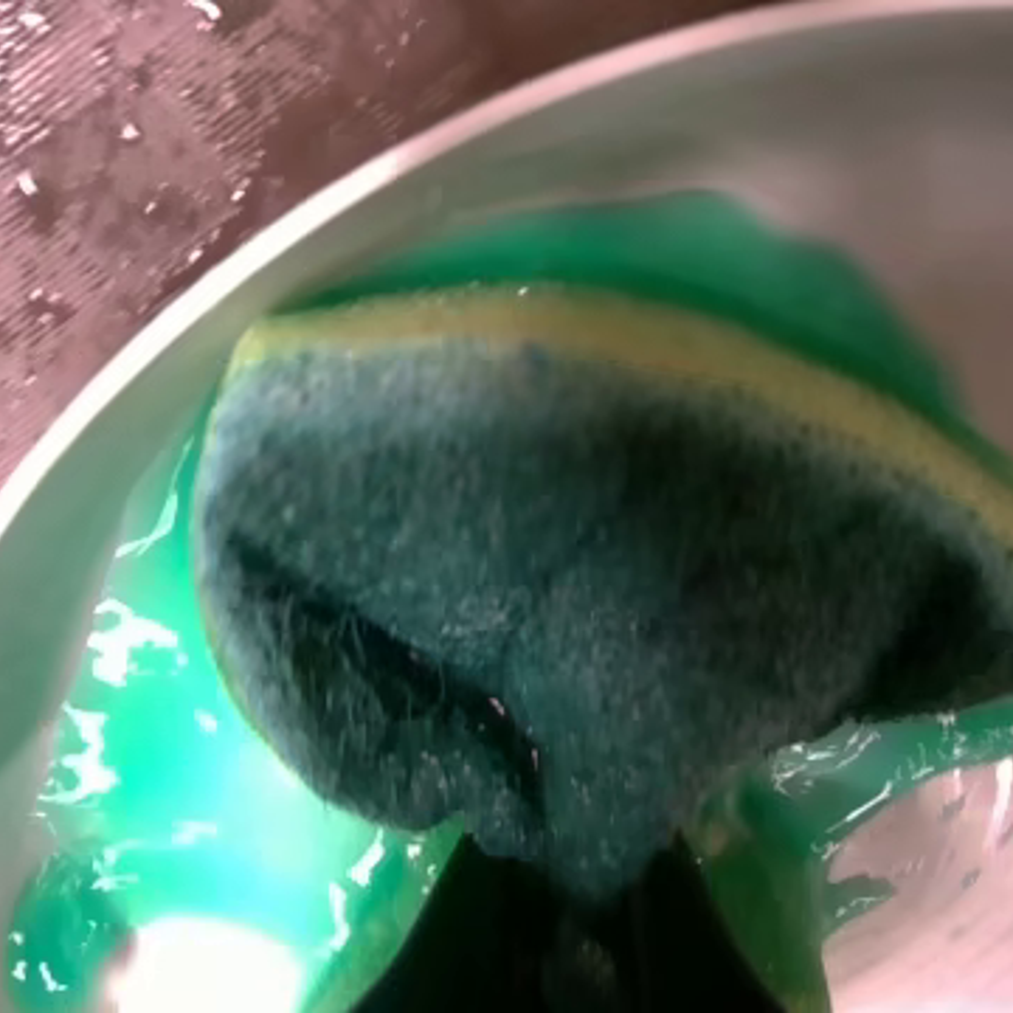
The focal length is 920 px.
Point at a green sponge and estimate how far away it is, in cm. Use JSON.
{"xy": [623, 536], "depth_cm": 8.3}
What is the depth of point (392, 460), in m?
0.080
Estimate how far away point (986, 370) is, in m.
0.095
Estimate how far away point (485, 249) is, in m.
0.082
